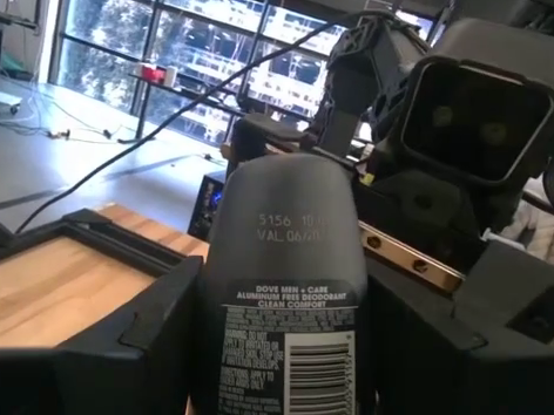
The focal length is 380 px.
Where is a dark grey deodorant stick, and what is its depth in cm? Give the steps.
Position in the image: (279, 263)
Edge pixels: (200, 284), (365, 284)
Size in the image = 365 - 200 = 165 px
Physical size ~ 3.7 cm
Depth = focal length * physical size / size in the image = 380 * 3.7 / 165 = 8.5 cm
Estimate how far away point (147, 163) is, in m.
4.015
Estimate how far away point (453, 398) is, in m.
0.060
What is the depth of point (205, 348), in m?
0.079
